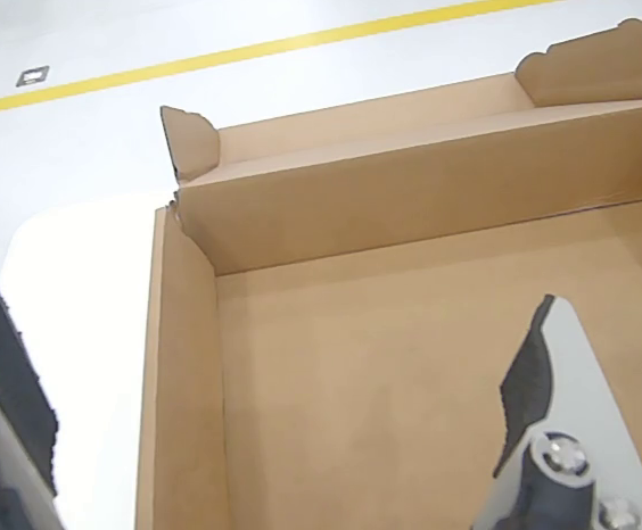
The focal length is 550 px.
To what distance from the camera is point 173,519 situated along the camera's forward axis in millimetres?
207

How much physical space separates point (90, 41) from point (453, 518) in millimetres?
2476

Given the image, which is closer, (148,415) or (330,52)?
(148,415)

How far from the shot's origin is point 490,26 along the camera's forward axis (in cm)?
192.9

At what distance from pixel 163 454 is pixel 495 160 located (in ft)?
0.823

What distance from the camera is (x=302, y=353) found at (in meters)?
0.315

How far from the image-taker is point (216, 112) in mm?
1769

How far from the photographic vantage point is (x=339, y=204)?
34.4 centimetres

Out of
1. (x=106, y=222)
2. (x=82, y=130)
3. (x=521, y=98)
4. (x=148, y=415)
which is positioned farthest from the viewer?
(x=82, y=130)

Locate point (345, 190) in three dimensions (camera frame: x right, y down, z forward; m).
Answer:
(0.015, -0.046, 0.339)

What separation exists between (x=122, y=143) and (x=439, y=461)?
5.537 ft

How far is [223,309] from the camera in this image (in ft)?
1.118

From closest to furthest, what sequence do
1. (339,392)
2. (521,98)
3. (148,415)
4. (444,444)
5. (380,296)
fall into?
(148,415) → (444,444) → (339,392) → (380,296) → (521,98)

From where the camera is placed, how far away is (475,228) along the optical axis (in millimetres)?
365

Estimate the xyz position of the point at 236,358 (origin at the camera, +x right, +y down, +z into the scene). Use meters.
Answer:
(-0.050, 0.055, 0.316)

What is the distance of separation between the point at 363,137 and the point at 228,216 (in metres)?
0.244

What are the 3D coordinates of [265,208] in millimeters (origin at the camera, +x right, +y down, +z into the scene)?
(-34, -35, 339)

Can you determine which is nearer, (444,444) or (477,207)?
(444,444)

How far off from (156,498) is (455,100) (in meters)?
0.480

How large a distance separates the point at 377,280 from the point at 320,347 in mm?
60

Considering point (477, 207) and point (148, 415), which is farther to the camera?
point (477, 207)

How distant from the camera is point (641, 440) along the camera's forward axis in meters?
0.265

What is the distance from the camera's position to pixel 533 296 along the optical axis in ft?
1.074
